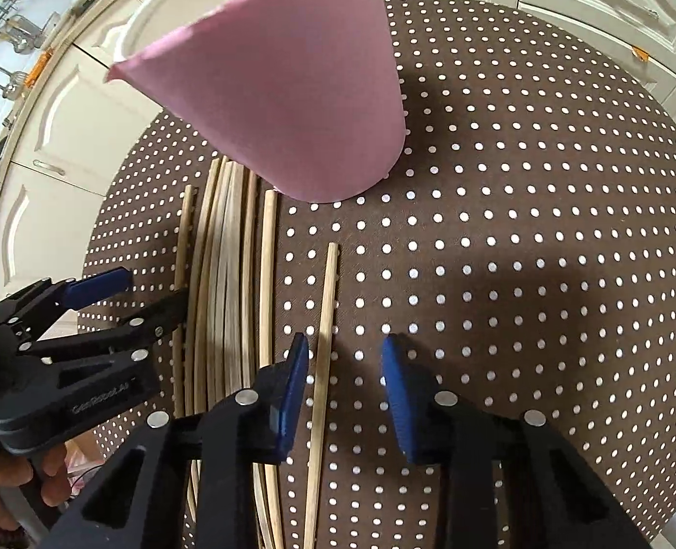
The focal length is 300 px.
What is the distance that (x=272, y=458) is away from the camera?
6.9 centimetres

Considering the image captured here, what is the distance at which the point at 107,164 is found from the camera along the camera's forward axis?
0.793 m

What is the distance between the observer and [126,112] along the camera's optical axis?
0.794 metres

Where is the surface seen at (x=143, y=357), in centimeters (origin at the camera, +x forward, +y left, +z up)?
(10.0, 8.0, -3.4)

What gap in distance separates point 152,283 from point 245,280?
8.3cm

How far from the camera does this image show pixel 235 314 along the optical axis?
0.486ft

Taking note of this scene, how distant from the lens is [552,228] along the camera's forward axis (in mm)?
113

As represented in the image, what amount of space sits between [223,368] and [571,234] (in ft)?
0.622

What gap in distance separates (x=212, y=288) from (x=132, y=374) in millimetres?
68

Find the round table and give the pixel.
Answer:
(539,253)

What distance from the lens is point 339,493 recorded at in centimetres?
12.6

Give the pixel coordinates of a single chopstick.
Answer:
(323, 354)

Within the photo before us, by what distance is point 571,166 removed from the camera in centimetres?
11.2

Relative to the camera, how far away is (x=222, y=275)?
0.152m

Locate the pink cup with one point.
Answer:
[286, 88]

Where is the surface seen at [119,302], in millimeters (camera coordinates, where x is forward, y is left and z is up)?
(187, 170, -22)
